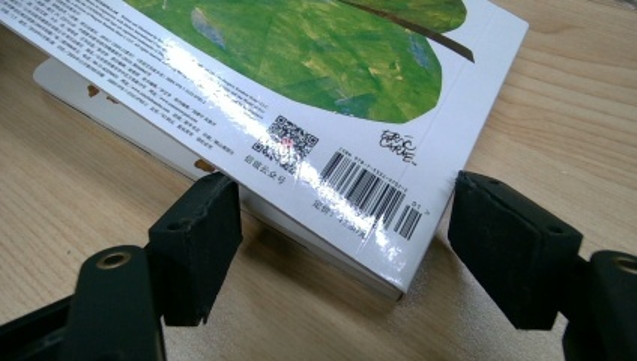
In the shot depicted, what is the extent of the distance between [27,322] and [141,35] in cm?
9.2

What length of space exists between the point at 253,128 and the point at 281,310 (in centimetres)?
5.7

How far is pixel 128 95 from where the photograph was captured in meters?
0.101

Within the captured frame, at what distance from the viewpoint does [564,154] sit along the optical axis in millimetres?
122

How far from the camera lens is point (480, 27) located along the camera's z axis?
0.398 ft

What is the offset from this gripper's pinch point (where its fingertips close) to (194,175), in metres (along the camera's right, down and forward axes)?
(-0.052, -0.008, 0.002)

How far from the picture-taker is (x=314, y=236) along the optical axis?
0.105 meters

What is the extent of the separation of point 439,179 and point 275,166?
0.048 meters

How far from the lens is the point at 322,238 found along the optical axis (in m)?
0.094

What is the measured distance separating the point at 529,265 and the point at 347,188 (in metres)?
0.044

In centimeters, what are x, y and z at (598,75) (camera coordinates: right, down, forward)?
(12.3, -4.6, 14.2)

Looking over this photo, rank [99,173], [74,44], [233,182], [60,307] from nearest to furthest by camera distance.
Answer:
[60,307], [233,182], [74,44], [99,173]

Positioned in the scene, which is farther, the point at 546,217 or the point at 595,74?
the point at 595,74

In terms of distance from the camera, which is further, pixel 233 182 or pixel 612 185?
pixel 612 185

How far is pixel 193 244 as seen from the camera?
64mm

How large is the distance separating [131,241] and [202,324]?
0.039 metres

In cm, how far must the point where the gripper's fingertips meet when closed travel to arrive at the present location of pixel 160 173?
7.1

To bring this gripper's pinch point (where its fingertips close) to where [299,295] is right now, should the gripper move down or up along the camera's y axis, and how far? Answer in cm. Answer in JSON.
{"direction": "down", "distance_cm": 2.9}

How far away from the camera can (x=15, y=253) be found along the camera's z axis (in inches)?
4.35

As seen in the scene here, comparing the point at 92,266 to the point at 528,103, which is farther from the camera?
the point at 528,103

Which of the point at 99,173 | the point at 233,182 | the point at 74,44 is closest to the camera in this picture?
the point at 233,182

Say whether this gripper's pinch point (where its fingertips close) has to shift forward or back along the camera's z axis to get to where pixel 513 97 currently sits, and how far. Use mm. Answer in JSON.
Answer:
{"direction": "forward", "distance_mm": 25}

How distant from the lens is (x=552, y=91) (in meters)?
0.138

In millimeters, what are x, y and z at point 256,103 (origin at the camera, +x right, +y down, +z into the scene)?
(-20, -25, 105)

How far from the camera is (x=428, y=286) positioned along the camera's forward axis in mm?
100

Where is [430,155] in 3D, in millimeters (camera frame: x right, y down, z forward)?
(32, -7, 93)

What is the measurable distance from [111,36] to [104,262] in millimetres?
84
